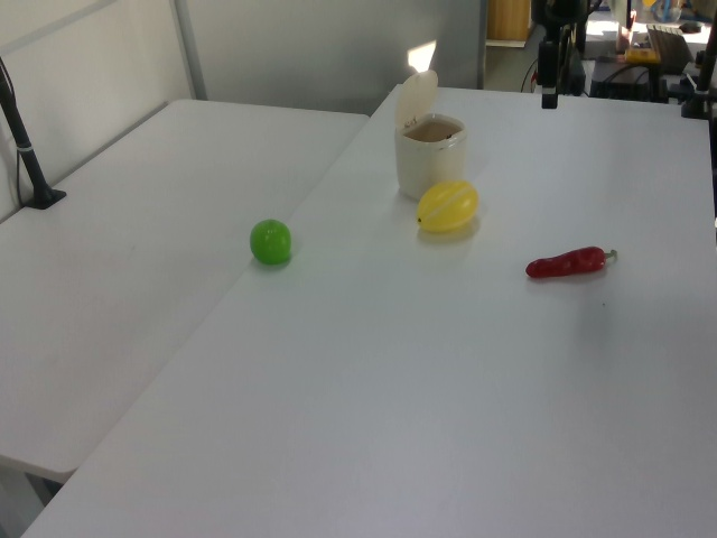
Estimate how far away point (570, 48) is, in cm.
100.8
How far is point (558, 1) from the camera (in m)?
0.91
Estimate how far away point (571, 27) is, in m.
1.02
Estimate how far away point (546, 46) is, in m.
0.92
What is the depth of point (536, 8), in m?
0.94
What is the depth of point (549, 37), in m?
0.94
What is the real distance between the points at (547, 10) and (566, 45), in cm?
5.9
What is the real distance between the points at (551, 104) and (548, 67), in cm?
6.4
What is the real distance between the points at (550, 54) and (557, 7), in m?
0.06
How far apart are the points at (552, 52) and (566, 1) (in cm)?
6.6
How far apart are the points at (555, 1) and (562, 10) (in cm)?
1.6
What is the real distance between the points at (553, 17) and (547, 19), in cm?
1.0
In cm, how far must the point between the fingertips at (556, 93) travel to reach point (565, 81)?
4.2
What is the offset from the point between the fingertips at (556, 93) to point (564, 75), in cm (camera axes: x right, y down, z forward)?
1.8, -3.3, 2.1
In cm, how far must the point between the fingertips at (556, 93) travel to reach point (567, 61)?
5.4
